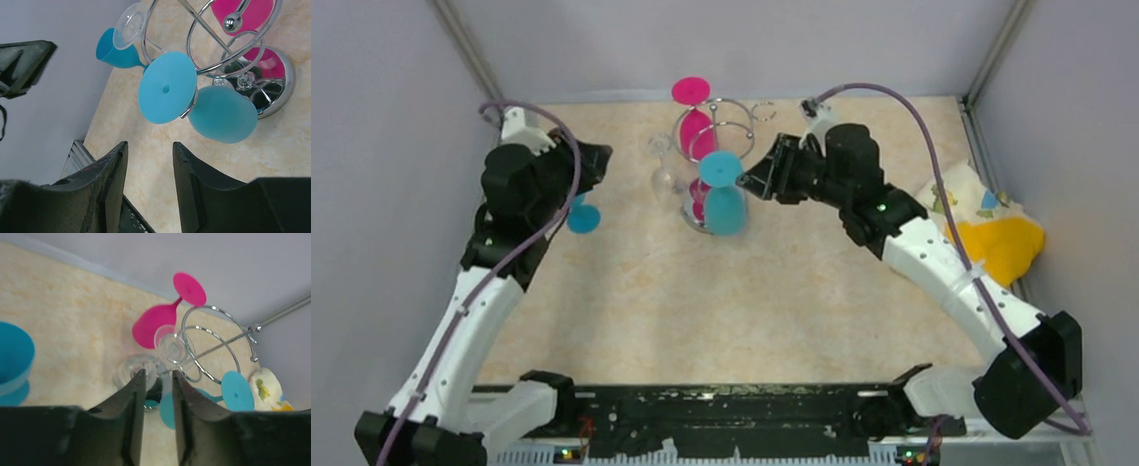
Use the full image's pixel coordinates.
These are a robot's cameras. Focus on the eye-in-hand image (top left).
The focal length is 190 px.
Prompt: Would you say point (x=14, y=166) or point (x=241, y=113) is farther from the camera?
Response: point (x=14, y=166)

Prompt: 150 cm: is point (x=69, y=31) farther than that from the camera?
Response: no

Prompt: What's nearer the camera in this picture, point (x=288, y=148) or point (x=275, y=35)?
Response: point (x=288, y=148)

Prompt: Which one is less deep in the scene, point (x=18, y=188) or point (x=156, y=89)?
Response: point (x=18, y=188)

Prompt: For the log: distance between point (x=156, y=89) and point (x=241, y=113)?
Response: 12.0 cm

Prompt: Give an estimate of the distance between point (x=14, y=166) and point (x=288, y=148).
Response: 83.9 cm

Prompt: Work out how far point (x=275, y=35) is from point (x=18, y=188).
Response: 44.3 cm

